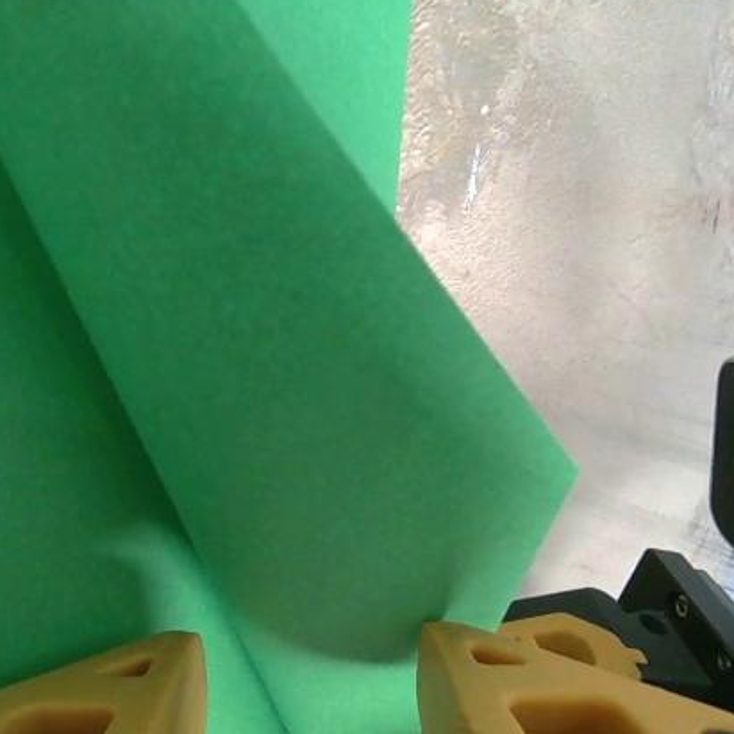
how much to nudge the hand left or right for the green paper at pixel (365,477)
Measure in inches. 0.3 to the right
What up/down adjustment of the end effector, in its own frame, centers it on the green paper at pixel (365,477)? Measure in inches. 1.0 up
